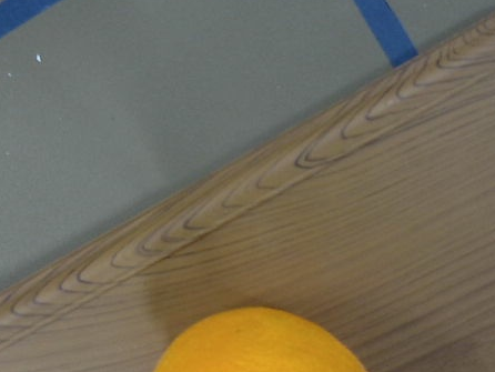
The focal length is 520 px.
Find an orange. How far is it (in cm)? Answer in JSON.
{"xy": [249, 358], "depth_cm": 12.6}
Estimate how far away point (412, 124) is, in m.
0.168
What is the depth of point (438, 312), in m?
0.173
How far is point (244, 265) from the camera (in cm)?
17.0
